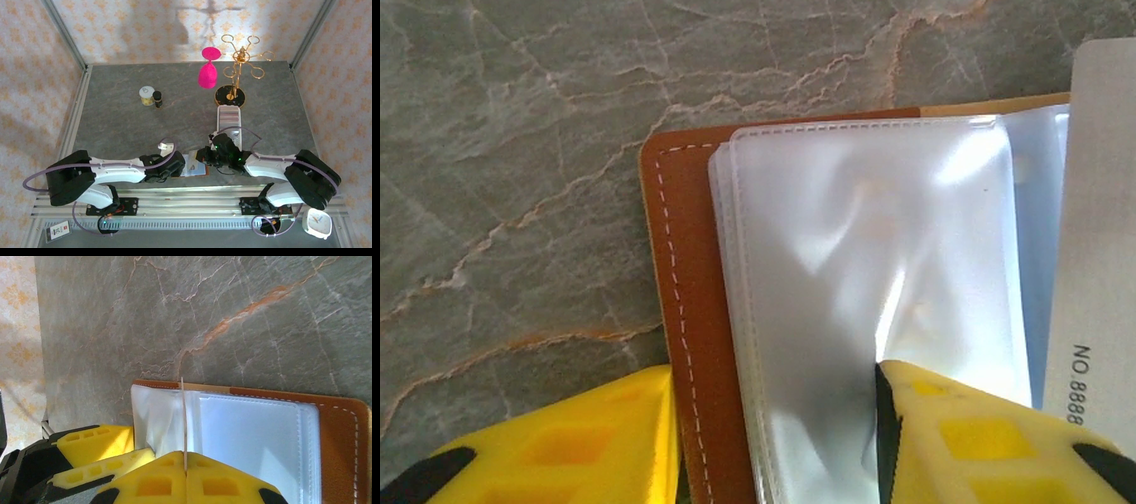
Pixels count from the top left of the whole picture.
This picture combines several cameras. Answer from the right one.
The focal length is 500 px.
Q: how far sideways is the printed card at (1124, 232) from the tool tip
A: Looks like 6.2 cm to the right.
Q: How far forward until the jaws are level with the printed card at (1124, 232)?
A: Something like 1.0 cm.
